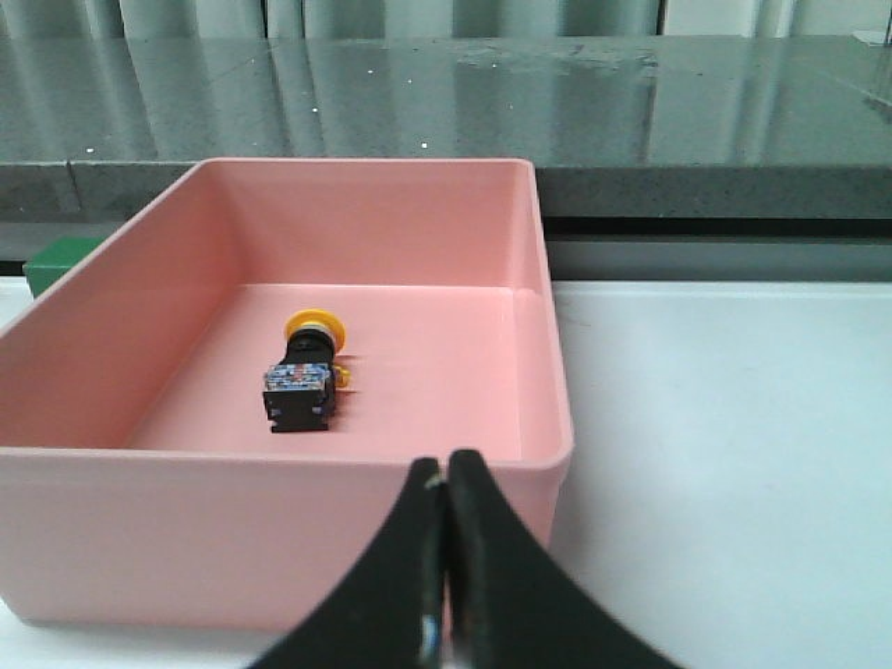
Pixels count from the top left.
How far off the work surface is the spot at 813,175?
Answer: 8.7 cm.
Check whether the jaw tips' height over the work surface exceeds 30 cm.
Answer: No.
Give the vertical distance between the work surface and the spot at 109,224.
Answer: 4.3 cm.
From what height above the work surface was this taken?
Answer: 25.3 cm.
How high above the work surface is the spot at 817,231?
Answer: 4.1 cm.
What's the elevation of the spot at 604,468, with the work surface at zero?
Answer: 0.0 cm.
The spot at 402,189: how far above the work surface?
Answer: 8.1 cm.
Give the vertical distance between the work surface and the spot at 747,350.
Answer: 0.0 cm.
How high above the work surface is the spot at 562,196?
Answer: 7.1 cm.
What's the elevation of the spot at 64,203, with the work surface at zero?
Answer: 6.1 cm.
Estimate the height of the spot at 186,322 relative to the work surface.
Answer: 2.1 cm.
